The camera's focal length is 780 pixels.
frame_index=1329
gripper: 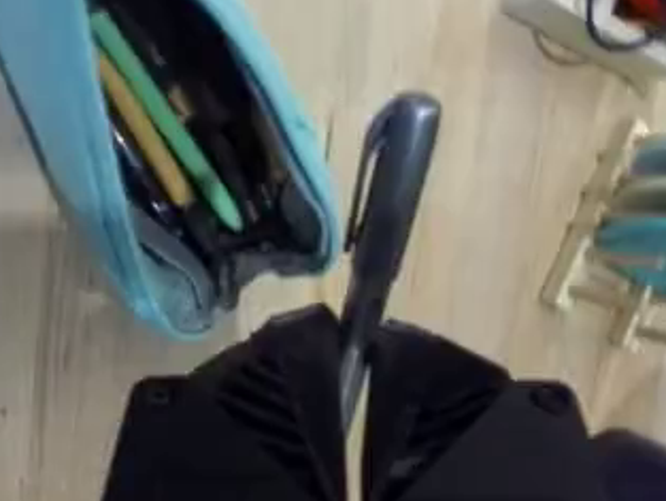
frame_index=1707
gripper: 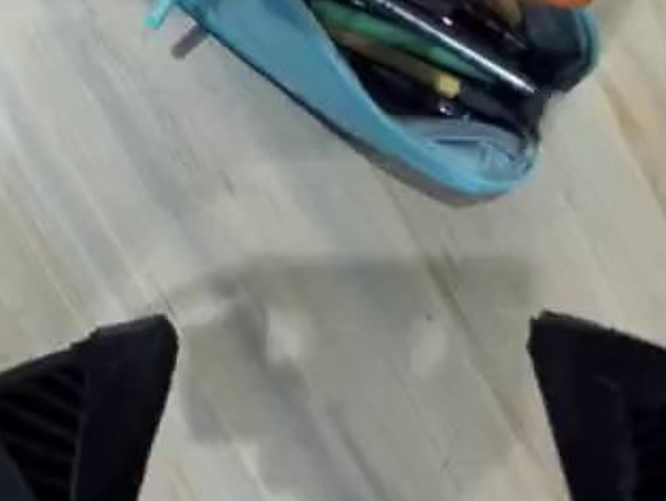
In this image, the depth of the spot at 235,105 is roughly 43.3 centimeters.
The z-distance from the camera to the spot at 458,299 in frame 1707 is 44.6 centimeters.
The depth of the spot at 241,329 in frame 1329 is 40.3 centimeters.
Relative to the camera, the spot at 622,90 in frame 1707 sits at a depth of 44.5 centimeters.
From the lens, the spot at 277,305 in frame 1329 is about 41.0 centimeters away.
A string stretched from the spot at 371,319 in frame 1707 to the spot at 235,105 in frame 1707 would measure 14.1 centimeters.
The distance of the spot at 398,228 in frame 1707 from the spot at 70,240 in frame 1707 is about 18.1 centimeters.
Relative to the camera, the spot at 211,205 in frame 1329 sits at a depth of 36.1 centimeters.
